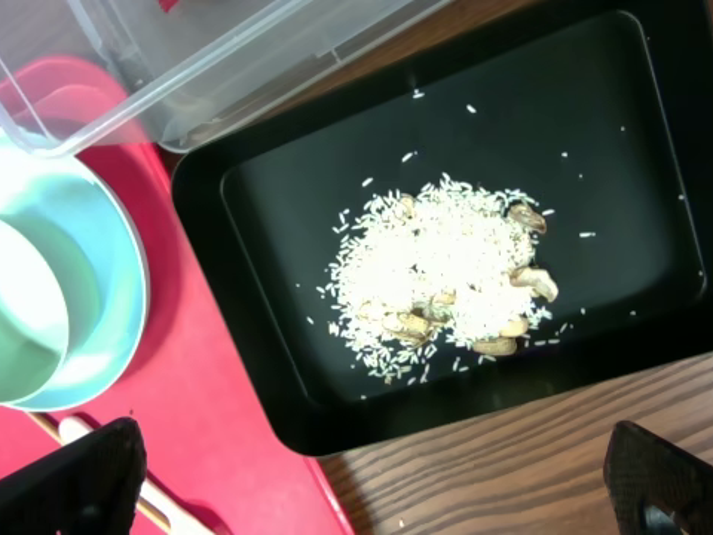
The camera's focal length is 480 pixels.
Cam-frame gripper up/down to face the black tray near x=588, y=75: up
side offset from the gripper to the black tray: right 11.1 cm
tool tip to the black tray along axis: 20.0 cm
